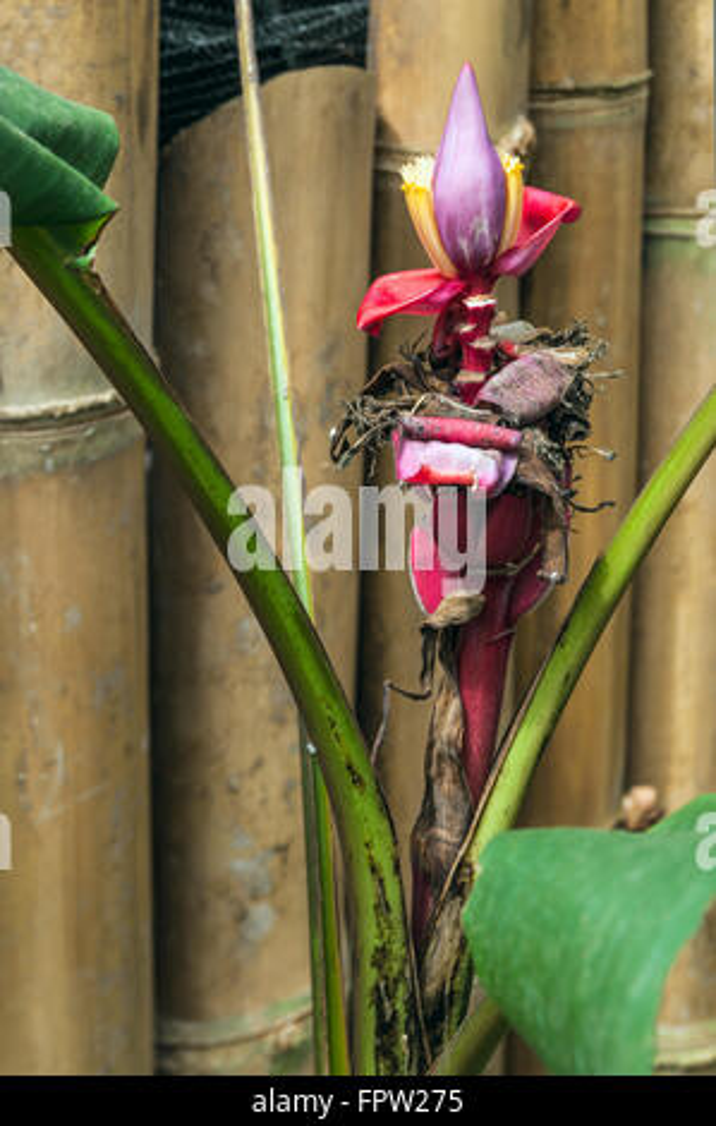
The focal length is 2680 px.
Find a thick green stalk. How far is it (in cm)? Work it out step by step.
Pixel: (286, 638)
Endpoints: (41, 228), (408, 1069)
Apparent size = √((408 − 41)² + (1069 − 228)²) = 918 px
Actual size ≈ 49.7 cm
Distance = focal length × actual size / apparent size = 2680 × 49.7 / 918 = 145.1 cm
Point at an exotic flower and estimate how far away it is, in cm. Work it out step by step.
Pixel: (465, 233)
Endpoints: (439, 350), (472, 70)
Apparent size = √((472 − 439)² + (350 − 70)²) = 282 px
Actual size ≈ 15.1 cm
Distance = focal length × actual size / apparent size = 2680 × 15.1 / 282 = 143.5 cm
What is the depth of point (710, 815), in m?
1.468
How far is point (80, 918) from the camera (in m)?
2.146
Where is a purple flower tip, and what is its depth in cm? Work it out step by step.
Pixel: (468, 183)
Endpoints: (465, 63), (472, 274)
Apparent size = √((472 − 465)² + (274 − 63)²) = 211 px
Actual size ≈ 11.2 cm
Distance = focal length × actual size / apparent size = 2680 × 11.2 / 211 = 142.3 cm
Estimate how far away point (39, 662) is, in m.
2.047
